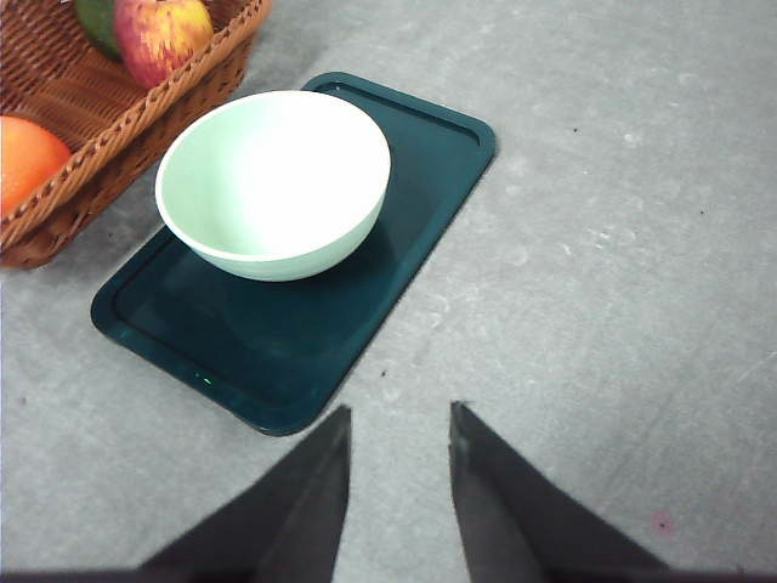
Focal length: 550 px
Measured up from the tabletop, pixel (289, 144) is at three centimetres.
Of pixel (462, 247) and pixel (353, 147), pixel (462, 247) is lower.
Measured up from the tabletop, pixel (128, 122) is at six centimetres.
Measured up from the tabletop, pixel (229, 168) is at three centimetres.
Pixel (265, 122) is five centimetres above the tabletop.
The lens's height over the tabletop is twenty-nine centimetres.
